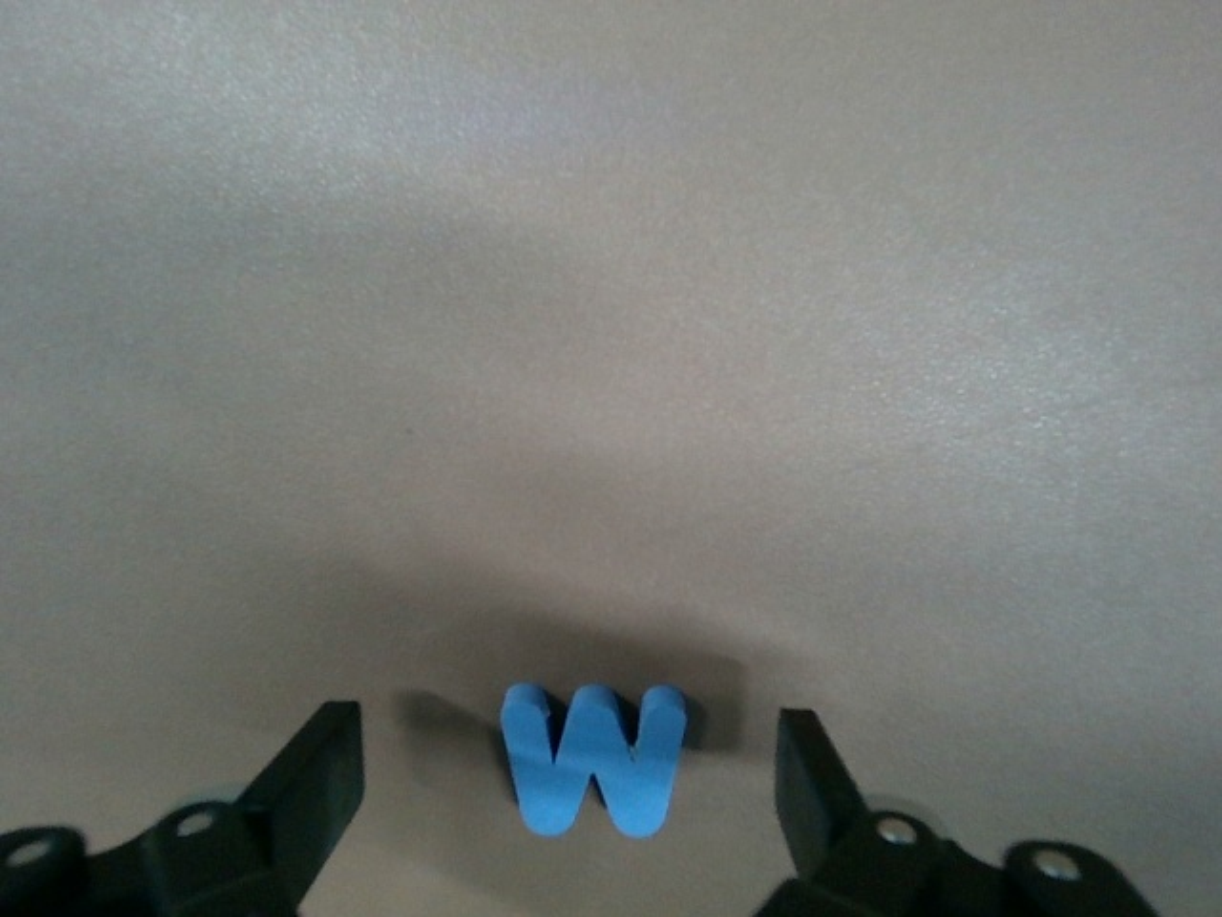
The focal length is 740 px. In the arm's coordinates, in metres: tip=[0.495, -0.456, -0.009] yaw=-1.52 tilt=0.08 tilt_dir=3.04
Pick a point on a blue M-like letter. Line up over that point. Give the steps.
Blue M-like letter: at (634, 774)
Where the gripper would land: (570, 746)
Offset right in the image ~ 0.014 m
Offset up in the image ~ -0.002 m
Image right, in the arm's axes = (cos(yaw), sin(yaw)) = (cos(-1.52), sin(-1.52)) = (0.051, -0.999)
Image up, in the arm's axes = (-sin(yaw), cos(yaw)) = (0.999, 0.051)
Move = offset right * image right + offset up * image up = 0.014 * (0.051, -0.999) + (-0.002) * (0.999, 0.051) = (-0.001, -0.014) m
Target = tip + move = (0.495, -0.456) + (-0.001, -0.014) = (0.494, -0.470) m
Length of the move = sqrt((-0.001)**2 + (-0.014)**2) = 0.014 m
Already lined up (within 0.02 m)? 0.014 < 0.02, so yes
